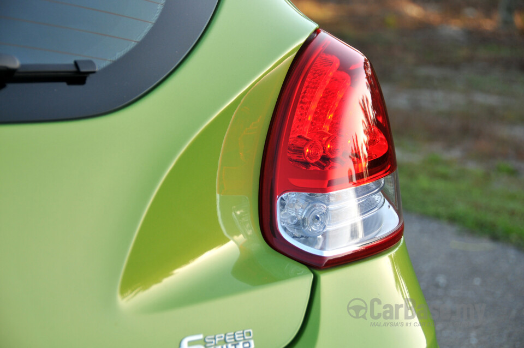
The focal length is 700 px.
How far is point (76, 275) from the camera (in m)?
1.04
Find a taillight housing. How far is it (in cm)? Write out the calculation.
Position in the image: (329, 160)
Edge pixels: (329, 34), (331, 265)
Apparent size = √((331 − 329)² + (265 − 34)²) = 231 px
Actual size ≈ 38.0 cm
Distance = focal length × actual size / apparent size = 700 × 38.0 / 231 = 115.2 cm
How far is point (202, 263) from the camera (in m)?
1.09
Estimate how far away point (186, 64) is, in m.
1.12
